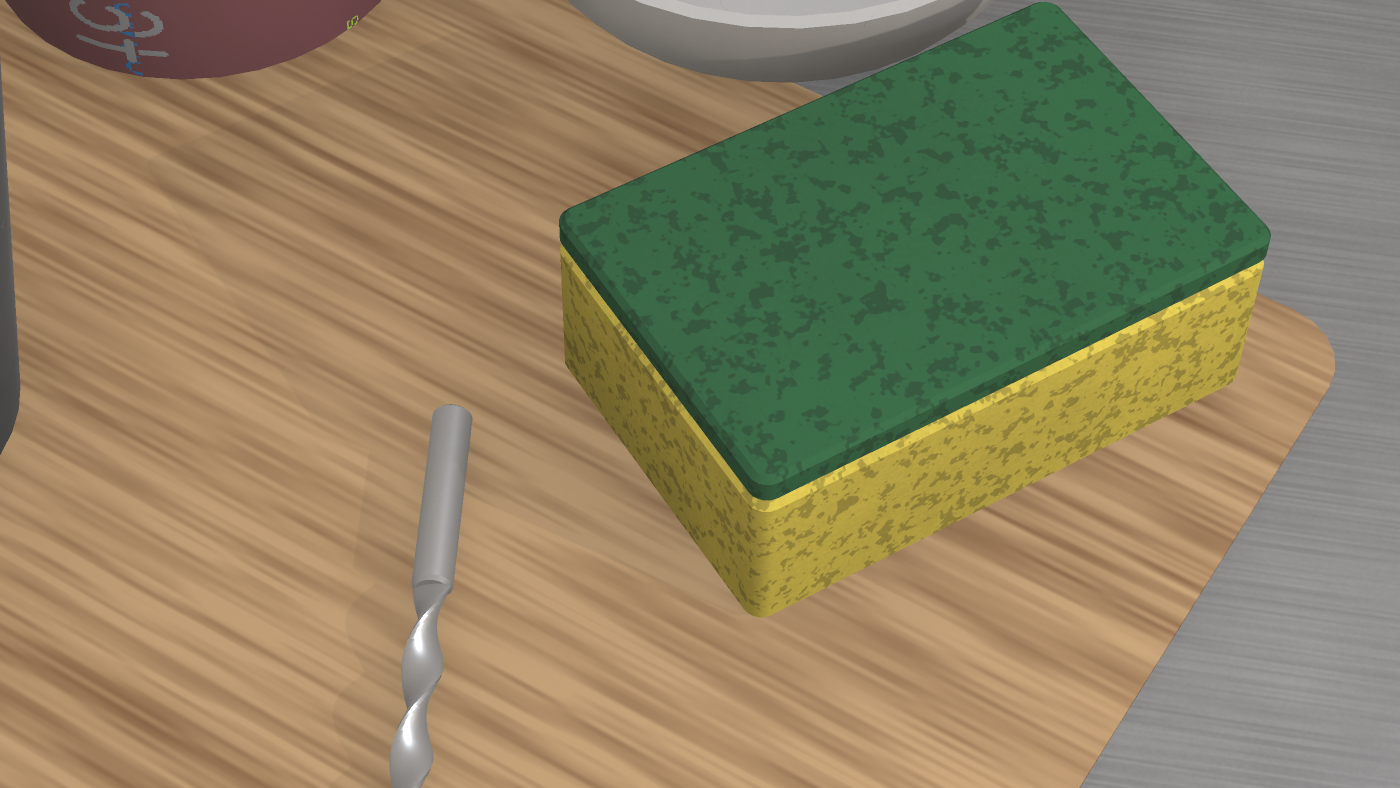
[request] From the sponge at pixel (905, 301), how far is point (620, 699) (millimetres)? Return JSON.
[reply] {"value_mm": 78}
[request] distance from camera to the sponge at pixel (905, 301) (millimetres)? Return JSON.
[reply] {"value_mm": 465}
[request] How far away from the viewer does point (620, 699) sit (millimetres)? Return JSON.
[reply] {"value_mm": 465}
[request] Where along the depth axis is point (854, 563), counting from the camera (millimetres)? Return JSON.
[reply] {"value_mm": 476}
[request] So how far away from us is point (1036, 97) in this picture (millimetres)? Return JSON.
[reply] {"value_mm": 493}
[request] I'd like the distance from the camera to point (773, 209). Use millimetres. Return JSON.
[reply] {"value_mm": 477}
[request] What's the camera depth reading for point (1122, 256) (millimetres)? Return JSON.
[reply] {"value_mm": 471}
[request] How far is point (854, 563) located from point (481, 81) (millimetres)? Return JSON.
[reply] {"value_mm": 130}
